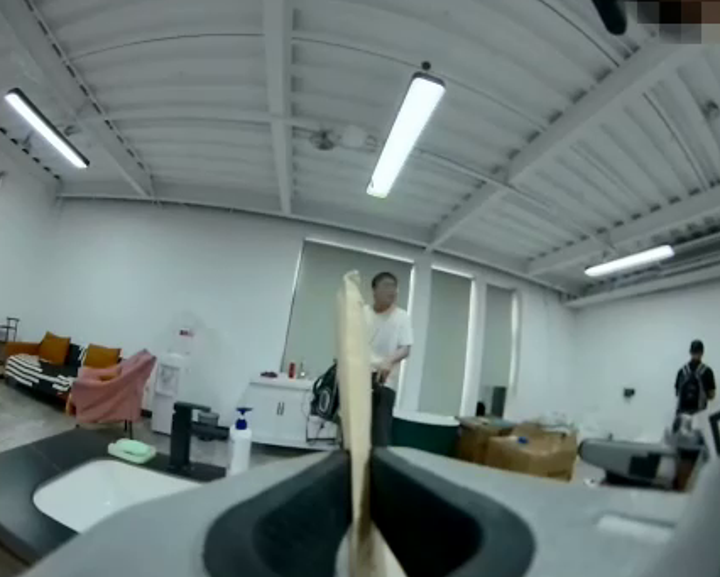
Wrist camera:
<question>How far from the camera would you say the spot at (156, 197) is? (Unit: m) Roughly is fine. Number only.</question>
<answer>2.6</answer>
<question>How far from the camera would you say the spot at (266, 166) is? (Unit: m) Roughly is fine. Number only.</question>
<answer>2.4</answer>
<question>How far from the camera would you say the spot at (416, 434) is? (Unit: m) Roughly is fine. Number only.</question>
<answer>2.2</answer>
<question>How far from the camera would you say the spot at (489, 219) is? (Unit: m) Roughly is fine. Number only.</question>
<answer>2.8</answer>
